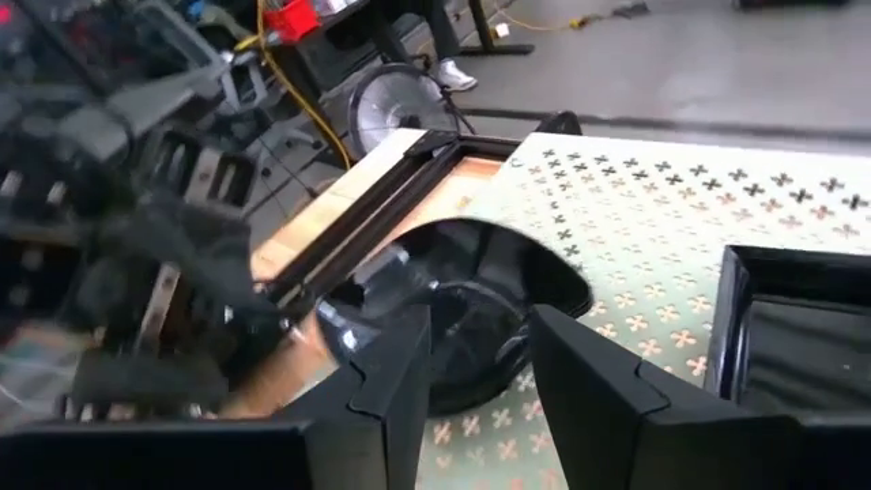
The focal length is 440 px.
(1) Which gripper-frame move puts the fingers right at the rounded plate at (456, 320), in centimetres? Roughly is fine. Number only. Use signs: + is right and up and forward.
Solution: -1, -3, +5
